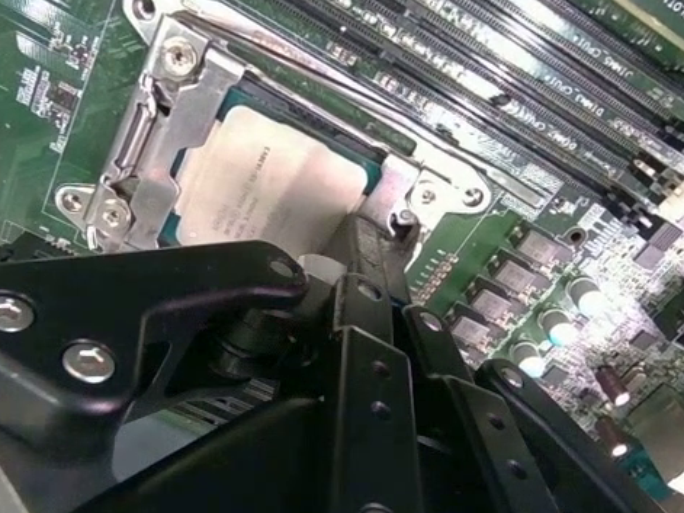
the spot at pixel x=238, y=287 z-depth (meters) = 0.102
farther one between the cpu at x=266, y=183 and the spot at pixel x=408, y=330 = cpu at x=266, y=183
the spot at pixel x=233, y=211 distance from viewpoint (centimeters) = 15.2
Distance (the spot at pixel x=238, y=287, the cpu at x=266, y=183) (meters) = 0.052
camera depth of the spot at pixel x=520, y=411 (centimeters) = 11.4
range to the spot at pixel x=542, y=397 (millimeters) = 122
